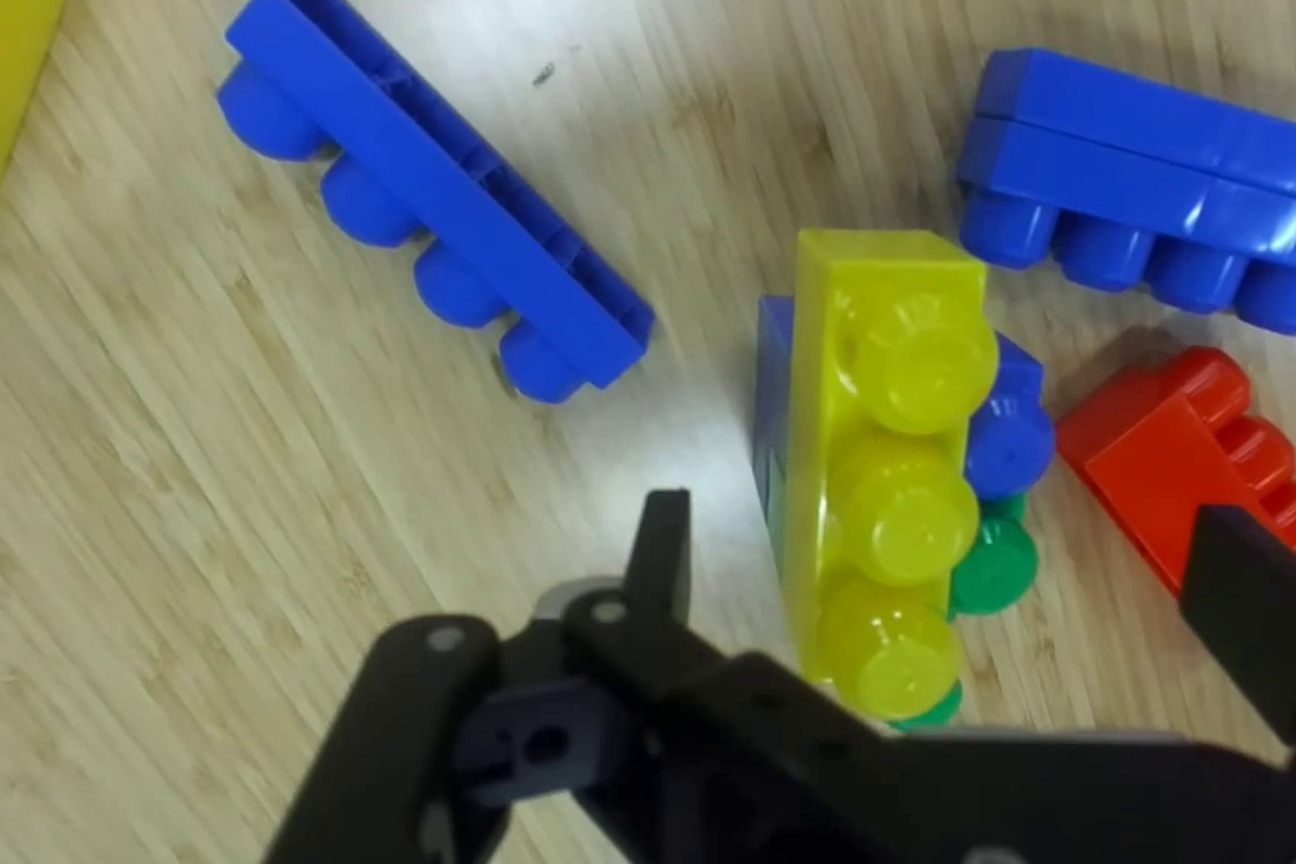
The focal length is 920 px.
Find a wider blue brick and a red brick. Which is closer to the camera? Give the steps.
Wider blue brick: pixel (1191, 196), depth ≈ 25.6 cm
Red brick: pixel (1166, 465), depth ≈ 28.8 cm
Depths: 25.6 < 28.8
Closer to the camera: wider blue brick
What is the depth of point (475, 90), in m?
0.253
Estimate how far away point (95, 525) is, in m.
0.288
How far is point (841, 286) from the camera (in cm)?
16.4
